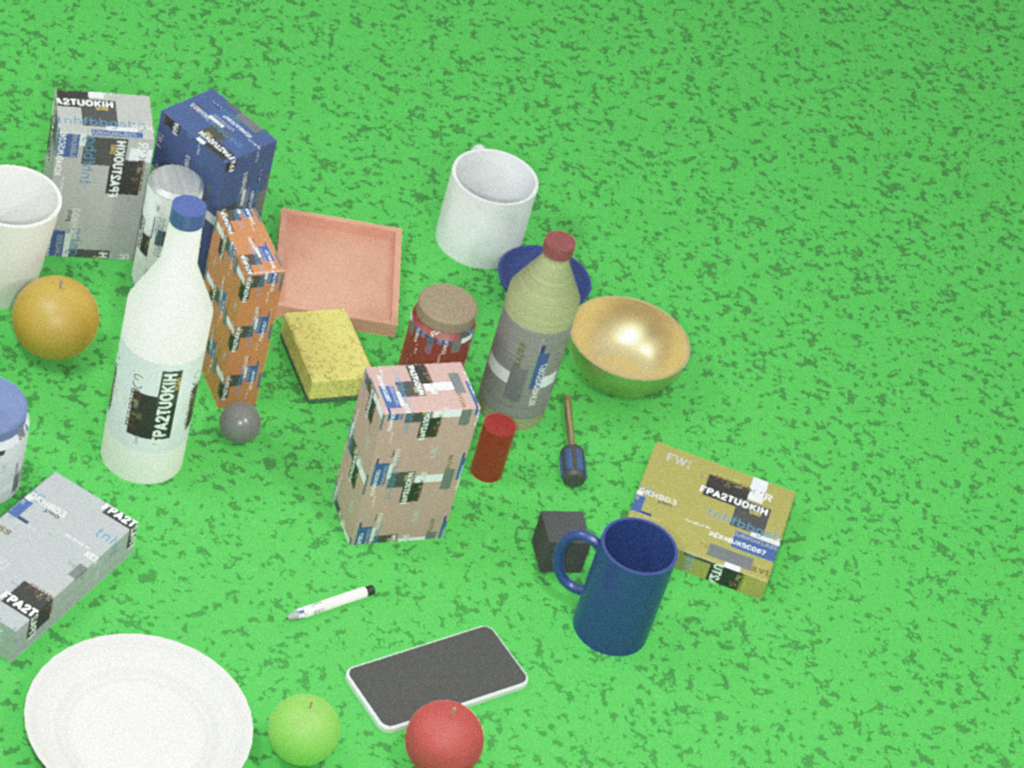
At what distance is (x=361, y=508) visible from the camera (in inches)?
101.43

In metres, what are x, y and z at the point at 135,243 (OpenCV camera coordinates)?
(-0.372, -0.139, 2.815)

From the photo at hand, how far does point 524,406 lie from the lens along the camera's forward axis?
9.027 feet

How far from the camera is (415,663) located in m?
2.509

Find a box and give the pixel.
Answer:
(54,557)

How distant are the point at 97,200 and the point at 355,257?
28.3 cm

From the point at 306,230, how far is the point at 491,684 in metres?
0.618

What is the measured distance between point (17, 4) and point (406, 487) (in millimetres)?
850

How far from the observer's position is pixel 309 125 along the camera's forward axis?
10.020 ft

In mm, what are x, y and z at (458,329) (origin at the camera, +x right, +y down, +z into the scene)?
(-50, -51, 2646)

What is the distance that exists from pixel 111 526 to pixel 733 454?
0.654 m

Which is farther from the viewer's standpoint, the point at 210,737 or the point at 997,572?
the point at 997,572

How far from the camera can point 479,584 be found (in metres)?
2.609

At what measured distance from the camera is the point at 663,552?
2564 mm

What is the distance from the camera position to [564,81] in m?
3.218

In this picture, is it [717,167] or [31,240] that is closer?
[31,240]

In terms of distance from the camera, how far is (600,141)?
3150mm

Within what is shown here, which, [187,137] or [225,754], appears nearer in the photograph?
[225,754]
